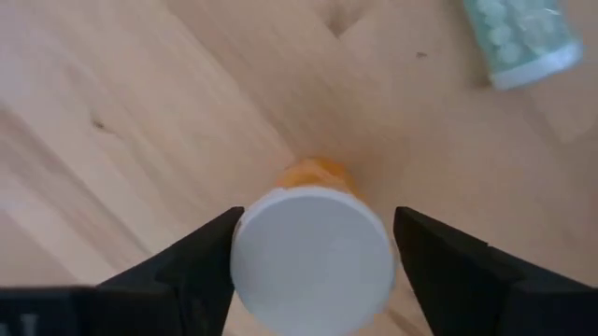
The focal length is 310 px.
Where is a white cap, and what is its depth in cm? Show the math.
Pixel: (312, 260)
Endpoints: (231, 261), (393, 261)
Size in the image = 393 - 231 = 162 px
True size ~ 4.2 cm
Distance from the camera = focal length * true size / size in the image = 310 * 4.2 / 162 = 8.0 cm
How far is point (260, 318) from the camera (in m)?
0.082
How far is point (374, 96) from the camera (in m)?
0.136
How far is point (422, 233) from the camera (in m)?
0.088
